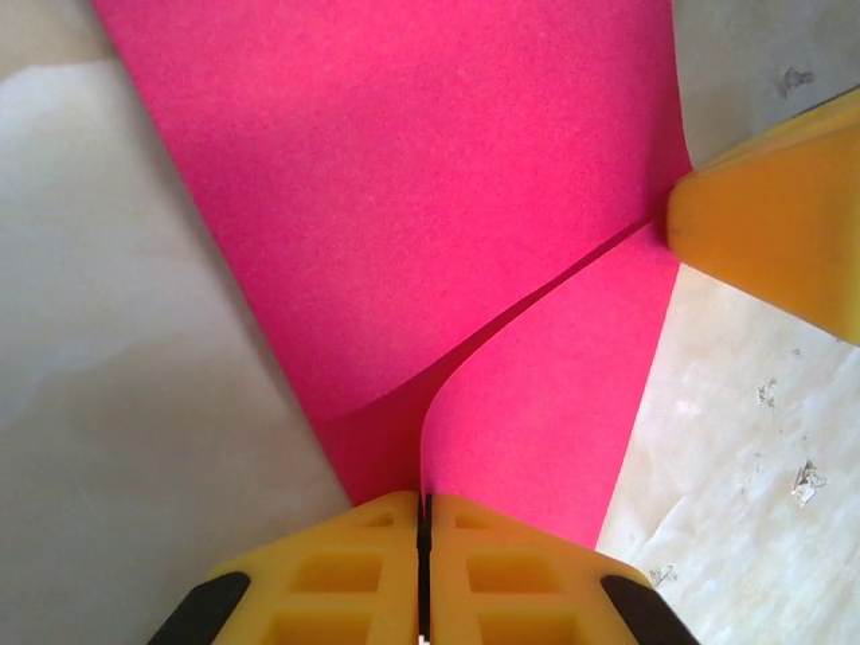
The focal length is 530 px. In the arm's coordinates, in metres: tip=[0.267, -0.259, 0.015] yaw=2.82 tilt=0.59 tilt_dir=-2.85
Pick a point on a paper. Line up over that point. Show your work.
Paper: pixel (398, 167)
Spot straight below the gripper: (419, 514)
Offset right in the picture ≈ -0.005 m
Offset up in the picture ≈ 0.060 m
Picture right, in the arm's axes = (cos(yaw), sin(yaw)) = (cos(2.82), sin(2.82)) = (-0.949, 0.316)
Picture up, in the arm's axes = (-sin(yaw), cos(yaw)) = (-0.316, -0.949)
Move = offset right × picture right + offset up × picture up = -0.005 × (-0.949, 0.316) + 0.060 × (-0.316, -0.949) = (-0.014, -0.059) m
New position = tip + move = (0.267, -0.259) + (-0.014, -0.059) = (0.253, -0.318) m
Length of the move = √((-0.014)² + (-0.059)²) = 0.061 m
Lined up before the move (within 0.02 m)? 0.061 ≥ 0.02, so no
